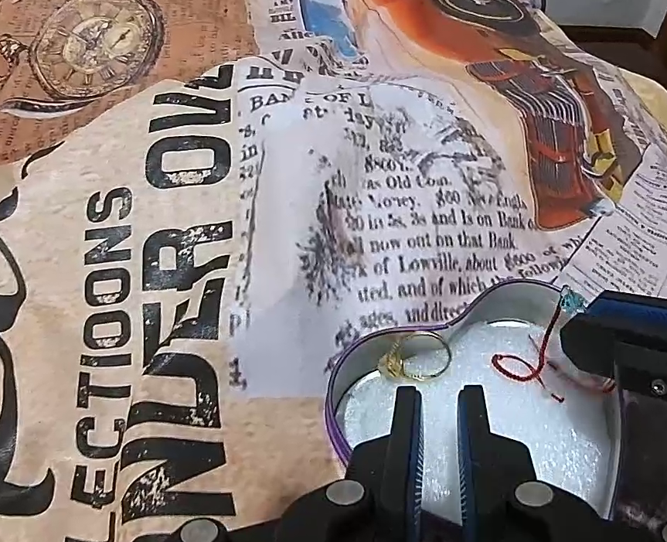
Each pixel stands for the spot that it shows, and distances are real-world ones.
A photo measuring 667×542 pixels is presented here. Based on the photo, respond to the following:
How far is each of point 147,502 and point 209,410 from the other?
42 mm

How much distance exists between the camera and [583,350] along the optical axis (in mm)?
124

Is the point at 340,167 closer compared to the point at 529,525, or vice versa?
the point at 529,525

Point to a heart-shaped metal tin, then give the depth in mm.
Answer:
[356, 358], 156 mm

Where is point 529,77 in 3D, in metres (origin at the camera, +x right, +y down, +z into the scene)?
(0.150, -0.158, 0.336)

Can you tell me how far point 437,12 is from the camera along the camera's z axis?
466mm

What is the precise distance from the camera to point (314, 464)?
15.7cm

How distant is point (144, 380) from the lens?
0.157 m

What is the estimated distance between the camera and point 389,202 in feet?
0.697

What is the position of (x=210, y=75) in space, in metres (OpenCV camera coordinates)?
(-0.071, -0.105, 0.239)

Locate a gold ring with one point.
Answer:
(417,358)

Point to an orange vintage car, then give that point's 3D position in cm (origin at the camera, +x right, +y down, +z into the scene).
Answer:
[403, 22], at (6.2, -26.2, 45.1)

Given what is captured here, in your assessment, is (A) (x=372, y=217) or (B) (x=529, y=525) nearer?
(B) (x=529, y=525)

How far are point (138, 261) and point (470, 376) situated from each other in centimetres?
14.3

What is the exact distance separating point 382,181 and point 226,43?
0.258 m

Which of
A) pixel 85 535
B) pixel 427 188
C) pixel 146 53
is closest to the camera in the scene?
pixel 85 535

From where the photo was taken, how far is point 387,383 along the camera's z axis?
0.159 meters

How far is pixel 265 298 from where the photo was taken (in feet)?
0.576

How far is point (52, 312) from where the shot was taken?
180mm

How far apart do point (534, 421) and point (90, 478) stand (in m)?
0.160
